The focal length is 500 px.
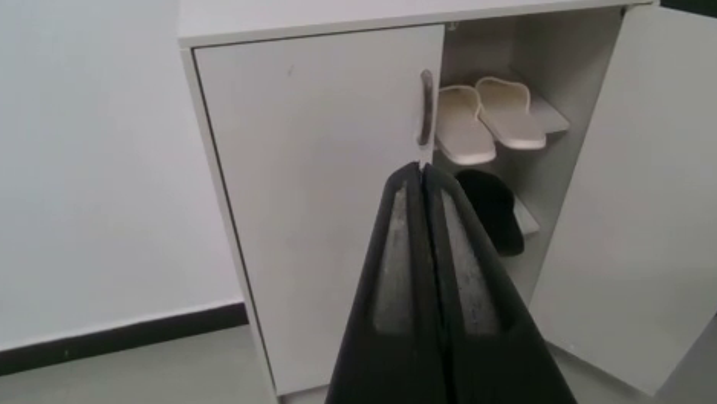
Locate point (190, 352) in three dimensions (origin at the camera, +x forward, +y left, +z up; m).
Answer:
(1.032, 0.343, -0.308)

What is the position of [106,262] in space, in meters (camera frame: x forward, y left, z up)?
(0.898, 0.446, -0.107)

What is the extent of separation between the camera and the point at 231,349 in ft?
3.402

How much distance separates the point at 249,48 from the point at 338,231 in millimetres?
251

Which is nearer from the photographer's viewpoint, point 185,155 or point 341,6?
point 341,6

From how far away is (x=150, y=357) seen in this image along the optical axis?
1.025 metres

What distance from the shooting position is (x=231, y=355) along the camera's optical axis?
1026mm

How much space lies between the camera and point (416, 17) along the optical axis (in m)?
0.457

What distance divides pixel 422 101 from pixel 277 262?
0.258 m

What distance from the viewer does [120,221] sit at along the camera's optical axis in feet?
2.784

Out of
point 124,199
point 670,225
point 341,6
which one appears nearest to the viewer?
point 341,6

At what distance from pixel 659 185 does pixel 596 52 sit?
18.5 cm

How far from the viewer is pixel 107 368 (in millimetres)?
1010

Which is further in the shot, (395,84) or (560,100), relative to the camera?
(560,100)

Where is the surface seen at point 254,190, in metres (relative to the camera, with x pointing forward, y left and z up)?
(0.531, 0.109, 0.012)

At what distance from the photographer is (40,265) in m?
0.867

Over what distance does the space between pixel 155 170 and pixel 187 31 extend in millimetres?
432

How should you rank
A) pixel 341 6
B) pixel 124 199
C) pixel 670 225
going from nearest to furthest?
pixel 341 6 < pixel 670 225 < pixel 124 199

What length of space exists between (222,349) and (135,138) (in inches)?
19.21

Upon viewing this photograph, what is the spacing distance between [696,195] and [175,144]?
0.728 meters

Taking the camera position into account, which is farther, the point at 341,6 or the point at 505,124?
the point at 505,124

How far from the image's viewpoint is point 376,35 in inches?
18.17

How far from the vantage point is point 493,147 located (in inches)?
24.35
